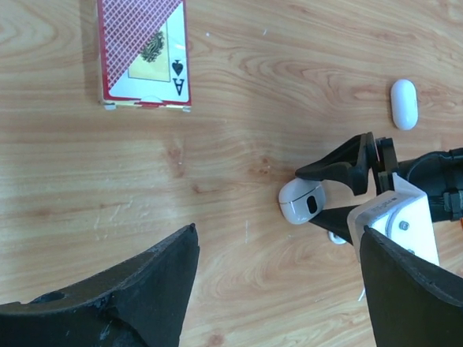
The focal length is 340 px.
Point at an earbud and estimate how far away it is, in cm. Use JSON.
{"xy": [302, 199], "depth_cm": 34.6}
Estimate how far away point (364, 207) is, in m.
0.218
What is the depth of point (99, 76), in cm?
24.0
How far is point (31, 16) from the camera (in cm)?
22.9
